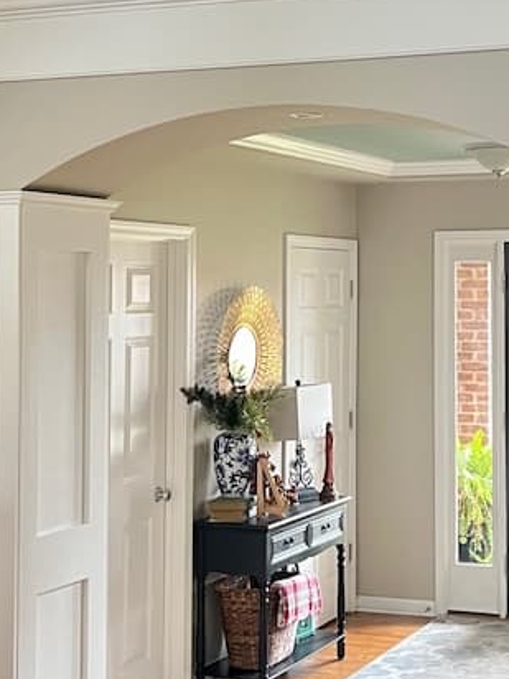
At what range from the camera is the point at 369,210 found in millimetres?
7919

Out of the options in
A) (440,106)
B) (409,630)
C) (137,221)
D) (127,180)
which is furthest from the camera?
(409,630)

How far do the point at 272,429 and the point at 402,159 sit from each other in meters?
1.82

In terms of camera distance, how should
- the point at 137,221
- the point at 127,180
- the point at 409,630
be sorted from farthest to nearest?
the point at 409,630 > the point at 137,221 > the point at 127,180

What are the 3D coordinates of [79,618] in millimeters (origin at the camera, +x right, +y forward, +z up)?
(-551, 4660, -882)

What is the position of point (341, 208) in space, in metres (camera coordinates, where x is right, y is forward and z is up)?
(0.48, 7.74, 0.72)

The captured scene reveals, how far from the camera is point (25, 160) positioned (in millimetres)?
4332

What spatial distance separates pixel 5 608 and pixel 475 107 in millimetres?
2031

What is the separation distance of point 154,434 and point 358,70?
2.51 m

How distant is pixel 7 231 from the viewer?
14.3ft

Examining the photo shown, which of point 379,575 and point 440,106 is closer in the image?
point 440,106

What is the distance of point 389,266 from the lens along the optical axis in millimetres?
7876

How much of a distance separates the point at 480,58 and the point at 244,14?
712 millimetres

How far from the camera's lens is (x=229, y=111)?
4050 millimetres

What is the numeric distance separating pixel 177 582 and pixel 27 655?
5.61ft

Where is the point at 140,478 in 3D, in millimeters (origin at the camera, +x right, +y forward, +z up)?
(-460, 5906, -562)

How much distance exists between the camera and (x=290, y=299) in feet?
23.4

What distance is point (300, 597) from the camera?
644 cm

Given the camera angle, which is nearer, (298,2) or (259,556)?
(298,2)

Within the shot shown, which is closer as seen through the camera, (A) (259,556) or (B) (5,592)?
(B) (5,592)

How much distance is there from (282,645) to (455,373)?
2045 millimetres

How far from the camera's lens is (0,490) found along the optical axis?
435 cm

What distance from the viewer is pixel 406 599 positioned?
784cm
